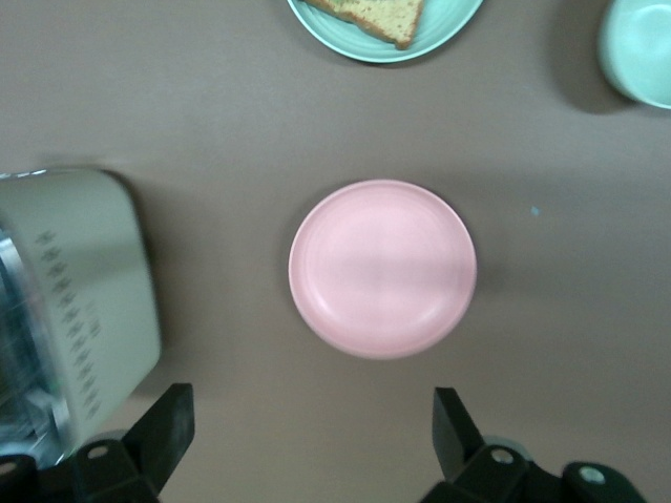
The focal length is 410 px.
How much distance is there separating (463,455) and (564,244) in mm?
394

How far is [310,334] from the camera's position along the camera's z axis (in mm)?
487

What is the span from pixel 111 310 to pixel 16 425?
0.376 ft

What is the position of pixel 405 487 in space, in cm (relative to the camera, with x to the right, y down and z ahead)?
(9.4, 31.6, 53.7)

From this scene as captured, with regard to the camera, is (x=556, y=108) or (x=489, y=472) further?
(x=556, y=108)

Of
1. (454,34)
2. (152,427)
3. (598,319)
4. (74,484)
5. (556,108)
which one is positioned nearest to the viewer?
(74,484)

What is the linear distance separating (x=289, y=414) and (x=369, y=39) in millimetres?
441

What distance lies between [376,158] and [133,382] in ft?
1.157

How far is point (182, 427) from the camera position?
0.140m

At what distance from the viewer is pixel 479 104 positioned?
0.406 meters

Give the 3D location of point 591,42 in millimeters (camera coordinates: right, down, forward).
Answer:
(244, -199, 384)

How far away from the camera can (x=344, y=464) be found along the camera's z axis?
53.3cm

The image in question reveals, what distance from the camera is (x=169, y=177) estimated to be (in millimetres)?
447

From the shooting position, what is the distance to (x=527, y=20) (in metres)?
0.383

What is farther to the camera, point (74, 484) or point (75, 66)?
point (75, 66)

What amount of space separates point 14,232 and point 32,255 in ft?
0.066

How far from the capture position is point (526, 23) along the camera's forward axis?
0.384m

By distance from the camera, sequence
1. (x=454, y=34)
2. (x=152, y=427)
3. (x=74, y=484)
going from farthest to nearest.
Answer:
1. (x=454, y=34)
2. (x=152, y=427)
3. (x=74, y=484)

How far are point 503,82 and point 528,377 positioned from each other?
1.102ft

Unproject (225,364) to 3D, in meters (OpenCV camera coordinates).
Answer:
(-0.137, 0.141, 0.505)

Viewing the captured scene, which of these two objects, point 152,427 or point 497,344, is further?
point 497,344

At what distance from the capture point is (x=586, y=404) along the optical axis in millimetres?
487

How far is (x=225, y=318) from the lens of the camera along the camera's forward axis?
48.8cm
